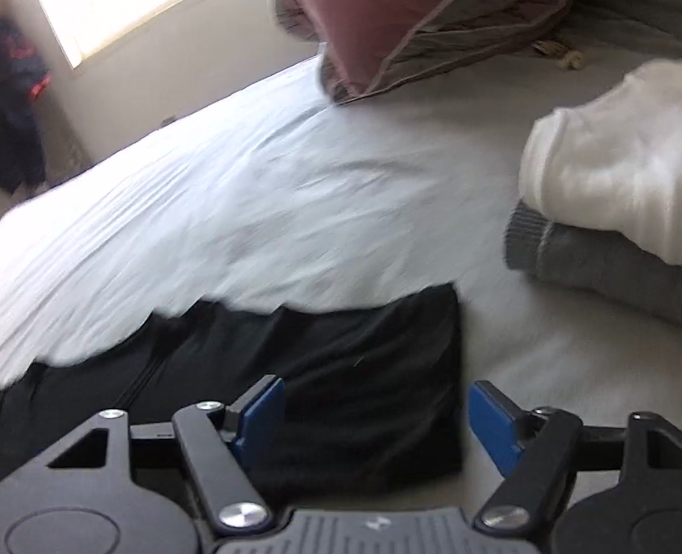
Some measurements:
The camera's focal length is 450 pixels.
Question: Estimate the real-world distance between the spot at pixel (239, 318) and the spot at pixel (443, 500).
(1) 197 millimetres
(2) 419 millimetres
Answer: 1

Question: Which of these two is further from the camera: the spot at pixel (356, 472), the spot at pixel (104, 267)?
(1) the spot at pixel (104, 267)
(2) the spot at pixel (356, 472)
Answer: 1

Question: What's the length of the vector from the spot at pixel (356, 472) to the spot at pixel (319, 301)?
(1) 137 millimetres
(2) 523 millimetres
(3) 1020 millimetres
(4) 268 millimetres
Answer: 1

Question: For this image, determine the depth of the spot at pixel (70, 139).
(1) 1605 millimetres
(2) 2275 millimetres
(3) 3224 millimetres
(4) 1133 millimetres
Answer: 2

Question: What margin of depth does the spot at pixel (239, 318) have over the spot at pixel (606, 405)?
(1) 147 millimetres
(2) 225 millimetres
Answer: 1

